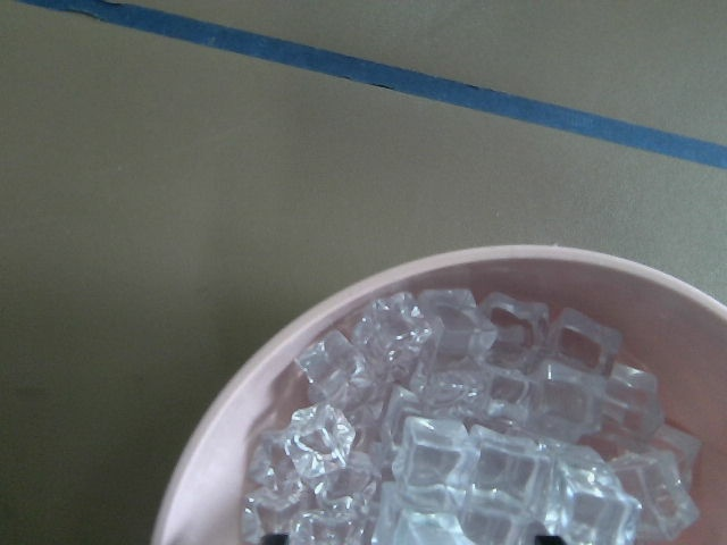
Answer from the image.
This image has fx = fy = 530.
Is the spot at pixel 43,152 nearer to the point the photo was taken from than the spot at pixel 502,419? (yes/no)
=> No
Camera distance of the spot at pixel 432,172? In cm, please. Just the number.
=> 23
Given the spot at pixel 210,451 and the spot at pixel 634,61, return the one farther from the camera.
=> spot at pixel 634,61
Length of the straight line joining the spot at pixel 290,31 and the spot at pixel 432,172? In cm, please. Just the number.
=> 9
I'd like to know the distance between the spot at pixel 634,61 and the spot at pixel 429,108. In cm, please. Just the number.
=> 9
